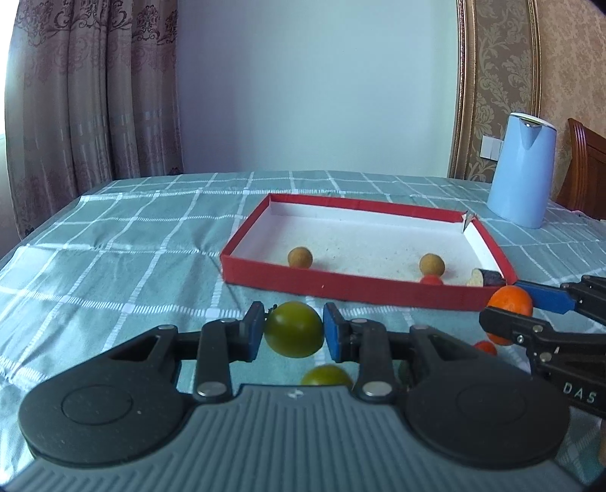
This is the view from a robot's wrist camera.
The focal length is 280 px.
Q: What's the distance from my viewpoint to the shallow red cardboard tray at <341, 286>? (in centimeters)
A: Approximately 25.3 cm
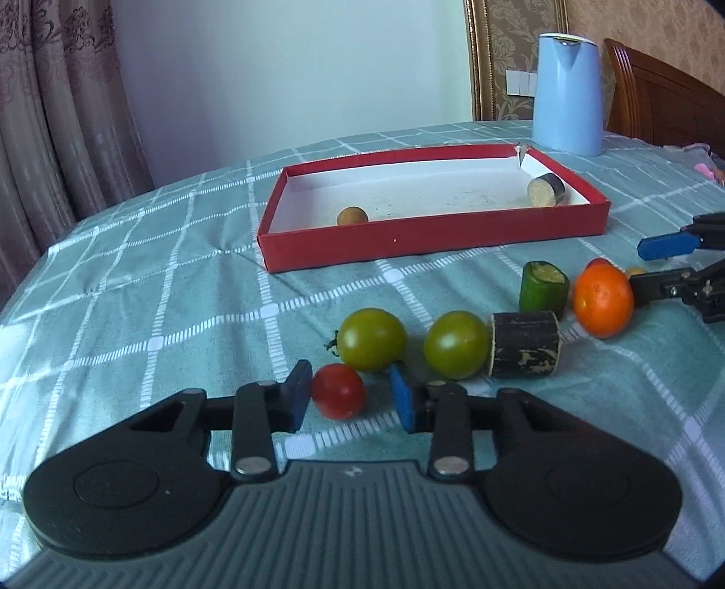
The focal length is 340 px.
Q: What's the distance from my viewpoint to the surface at <256, 24>? (in centimeters)
A: Approximately 84.8 cm
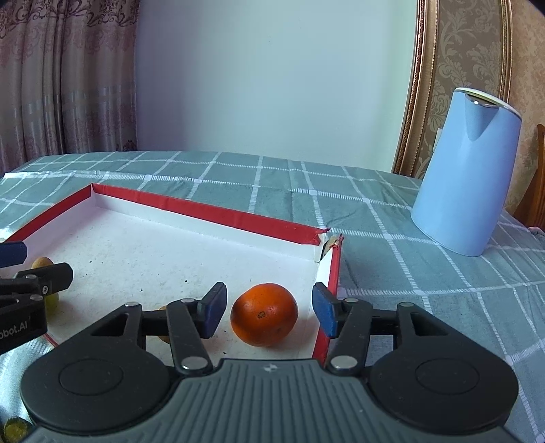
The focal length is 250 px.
Q: What's the distance from my viewpoint to the dimpled orange at <264, 314>? (in centimeters)
A: Approximately 14.7 cm
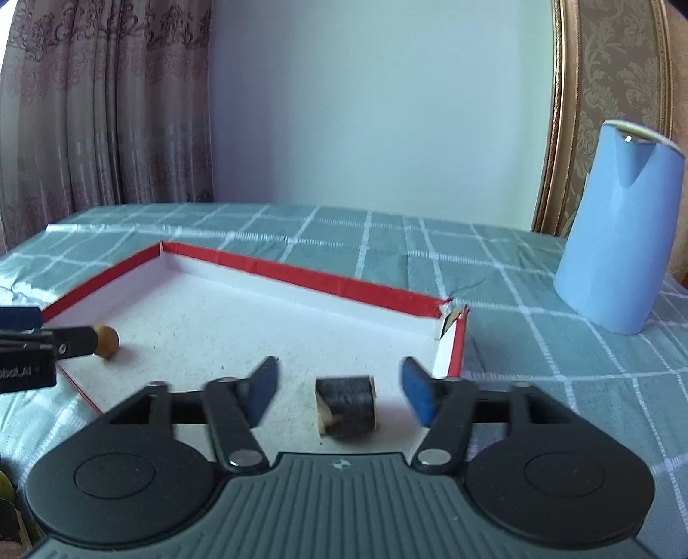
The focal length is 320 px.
Q: What's the distance from my viewpoint to the desk at <538, 310>? (in centimeters)
A: Approximately 30.2 cm
